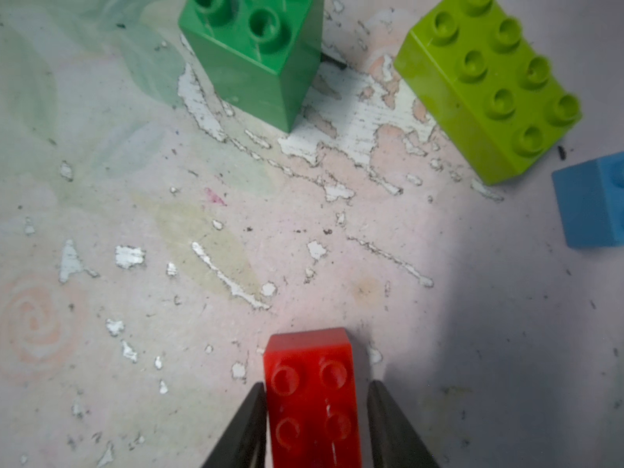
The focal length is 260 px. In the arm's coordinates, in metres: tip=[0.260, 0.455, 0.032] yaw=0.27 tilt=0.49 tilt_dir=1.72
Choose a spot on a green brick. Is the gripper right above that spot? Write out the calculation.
Green brick: pixel (488, 88)
Going straight down, the gripper lands at: (313, 391)
Gap right in the picture ≈ 0.064 m
Gap up in the picture ≈ 0.103 m
Picture right, in the arm's axes = (cos(yaw), sin(yaw)) = (cos(0.27), sin(0.27)) = (0.964, 0.267)
Picture up, in the arm's axes = (-sin(yaw), cos(yaw)) = (-0.267, 0.964)
Move = gap right × picture right + gap up × picture up = 0.064 × (0.964, 0.267) + 0.103 × (-0.267, 0.964) = (0.034, 0.116) m
Goal = tip + move = (0.260, 0.455) + (0.034, 0.116) = (0.294, 0.571) m
Length of the move = √(0.034² + 0.116²) = 0.121 m
Lined up (within 0.02 m)? 0.121 ≥ 0.02, so no
